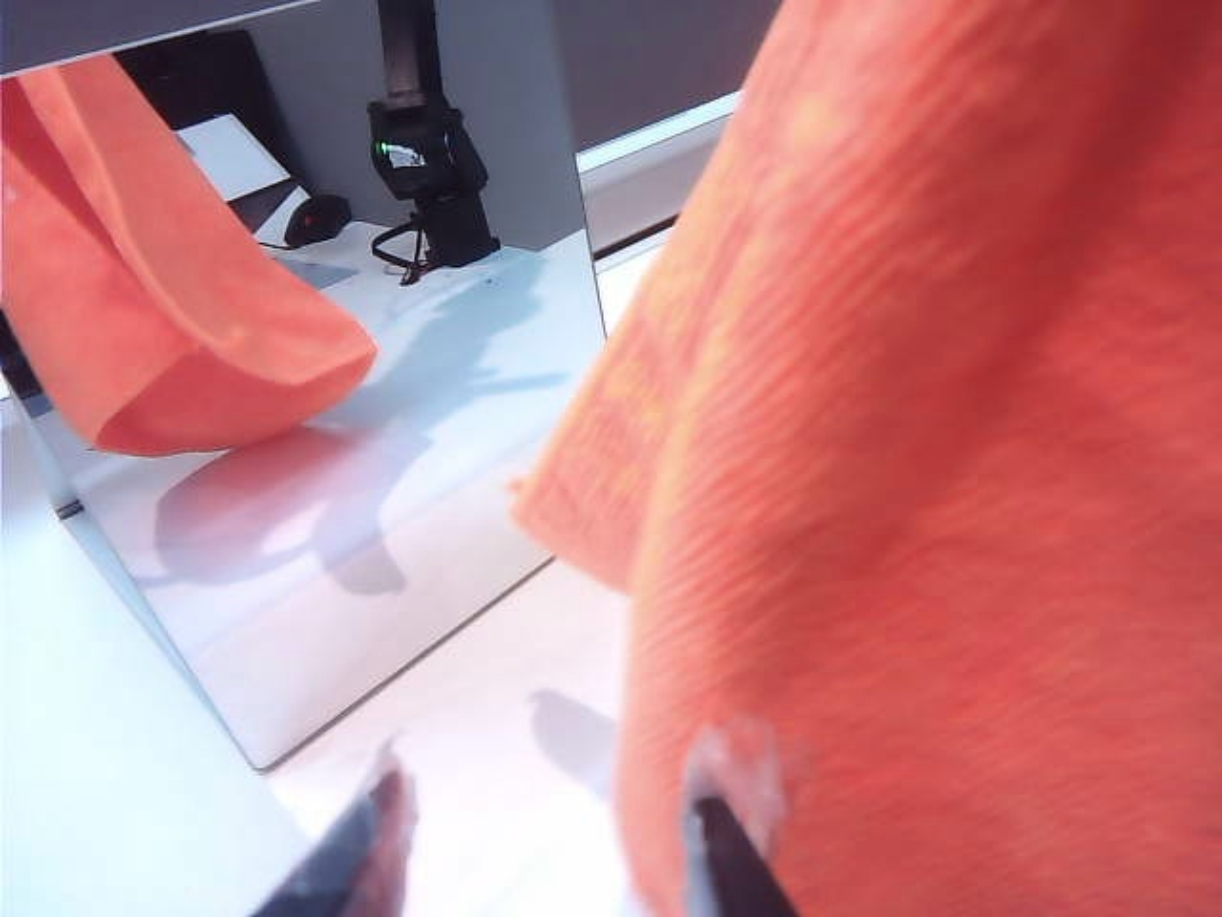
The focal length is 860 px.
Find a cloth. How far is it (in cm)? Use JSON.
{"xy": [167, 335], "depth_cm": 23.2}
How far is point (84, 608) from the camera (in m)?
0.388
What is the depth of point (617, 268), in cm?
60.4
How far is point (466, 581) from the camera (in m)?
0.356
